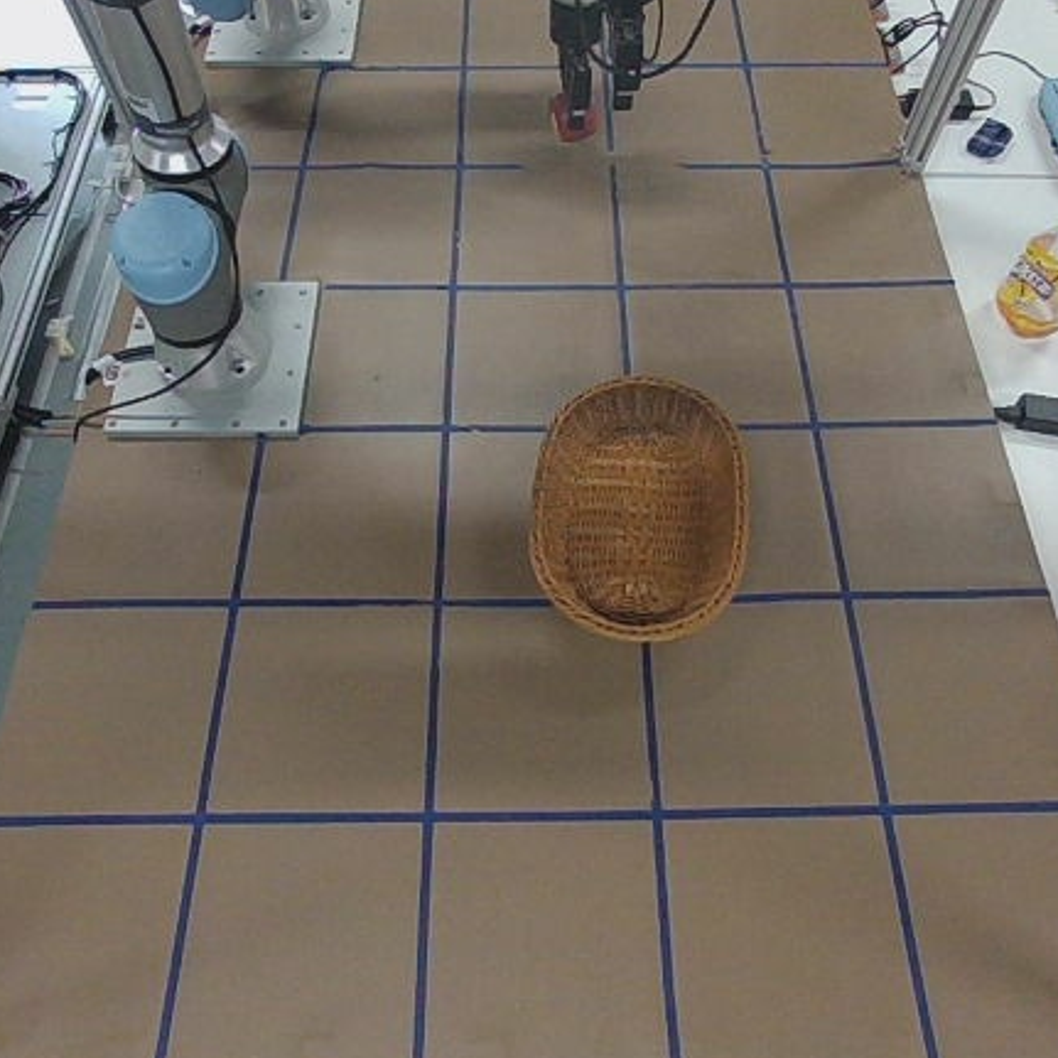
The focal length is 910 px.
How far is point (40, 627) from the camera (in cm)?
105.3
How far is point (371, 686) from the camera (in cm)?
101.5
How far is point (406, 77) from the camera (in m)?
1.53
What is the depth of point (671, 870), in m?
0.92
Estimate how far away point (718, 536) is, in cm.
105.7
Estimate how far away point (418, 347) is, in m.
1.25
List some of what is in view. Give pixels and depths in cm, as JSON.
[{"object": "orange juice bottle", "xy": [1054, 271], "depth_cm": 124.3}, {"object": "dark checkered pouch", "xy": [990, 138], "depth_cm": 152.1}]
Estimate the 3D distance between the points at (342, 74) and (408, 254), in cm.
42.3
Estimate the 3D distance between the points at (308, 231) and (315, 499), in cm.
45.2
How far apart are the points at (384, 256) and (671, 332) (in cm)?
43.7
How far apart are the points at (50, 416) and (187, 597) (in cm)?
133.3
